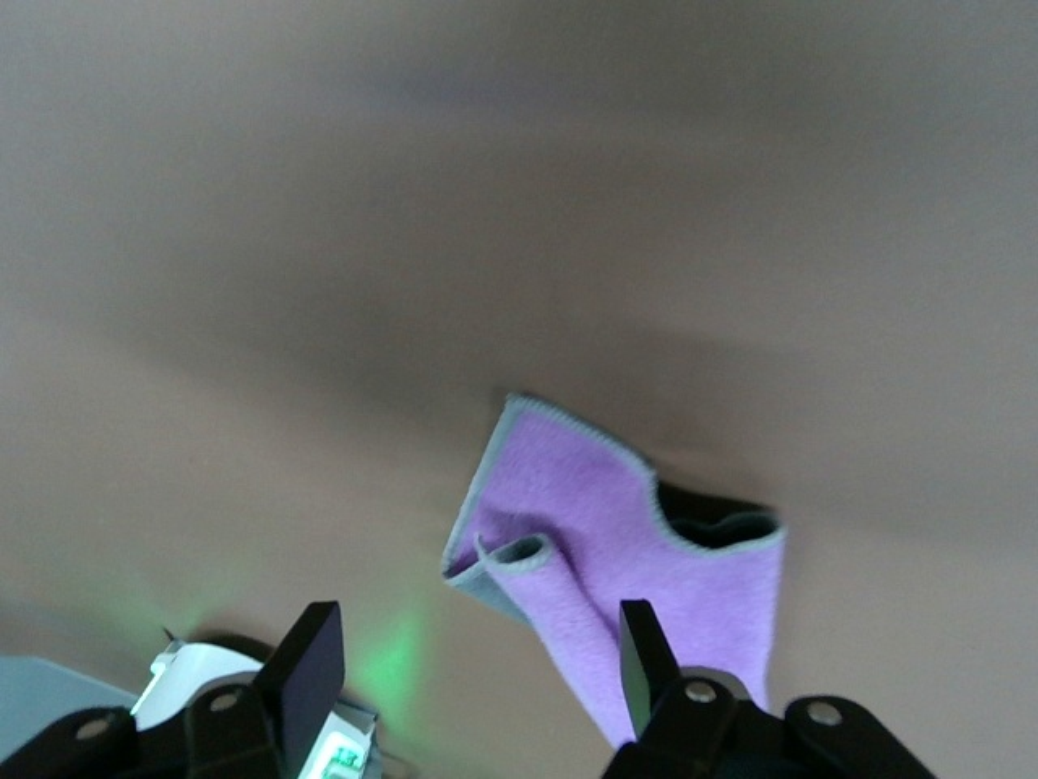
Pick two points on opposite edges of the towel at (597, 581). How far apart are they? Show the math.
Real size ≈ 14.4 cm
Opposite edges: (460, 514), (766, 664)
Size in the image = √((766 - 460)² + (664 - 514)²) = 341 px
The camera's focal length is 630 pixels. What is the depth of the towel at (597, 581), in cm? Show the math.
Depth = focal length · real size / size in the image = 630 · 14.4 / 341 = 26.6 cm
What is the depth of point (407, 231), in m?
0.20
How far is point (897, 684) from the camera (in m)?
0.26
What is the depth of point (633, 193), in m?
0.17
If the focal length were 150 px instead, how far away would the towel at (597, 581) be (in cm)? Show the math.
Depth = focal length · real size / size in the image = 150 · 14.4 / 341 = 6.3 cm
